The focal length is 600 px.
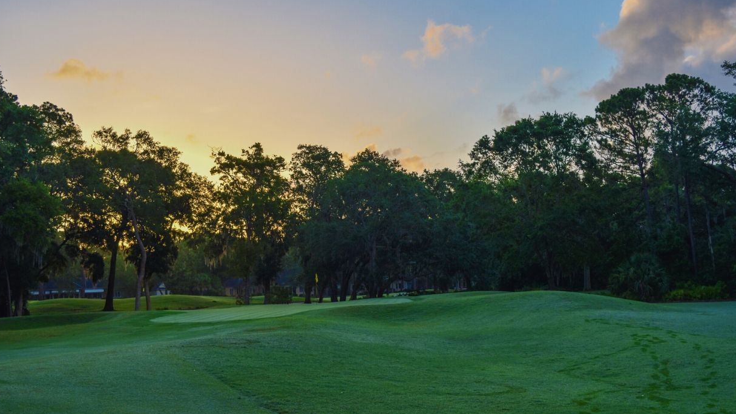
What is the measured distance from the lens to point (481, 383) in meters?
12.0

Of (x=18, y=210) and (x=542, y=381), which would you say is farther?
(x=18, y=210)

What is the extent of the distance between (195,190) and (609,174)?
37495 mm

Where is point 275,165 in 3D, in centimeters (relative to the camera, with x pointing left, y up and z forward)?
(932, 416, 6036)

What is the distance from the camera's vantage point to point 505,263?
5523 cm

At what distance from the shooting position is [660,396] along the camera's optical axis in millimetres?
10481

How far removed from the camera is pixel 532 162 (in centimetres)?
5250

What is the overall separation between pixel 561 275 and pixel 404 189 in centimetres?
2436

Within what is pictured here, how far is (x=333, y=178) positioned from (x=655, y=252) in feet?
86.0

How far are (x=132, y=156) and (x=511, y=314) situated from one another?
3568cm

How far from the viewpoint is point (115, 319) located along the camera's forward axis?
1252 inches

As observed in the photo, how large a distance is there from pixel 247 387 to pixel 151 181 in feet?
138

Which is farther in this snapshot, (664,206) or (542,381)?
(664,206)

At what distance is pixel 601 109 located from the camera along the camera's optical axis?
51.3 metres

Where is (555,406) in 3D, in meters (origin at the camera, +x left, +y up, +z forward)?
(-3.13, -3.32, 10.04)

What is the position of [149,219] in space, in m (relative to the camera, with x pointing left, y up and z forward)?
(18.32, -1.04, 50.40)

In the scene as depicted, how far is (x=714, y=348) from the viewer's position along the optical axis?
561 inches

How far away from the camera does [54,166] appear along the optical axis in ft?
142

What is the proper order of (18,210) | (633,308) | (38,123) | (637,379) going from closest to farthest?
1. (637,379)
2. (633,308)
3. (18,210)
4. (38,123)

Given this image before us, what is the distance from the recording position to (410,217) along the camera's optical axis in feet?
151

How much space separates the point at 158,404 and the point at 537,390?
6.78m

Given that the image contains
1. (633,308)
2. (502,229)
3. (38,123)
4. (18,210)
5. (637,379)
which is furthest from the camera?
(502,229)

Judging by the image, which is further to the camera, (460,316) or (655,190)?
(655,190)
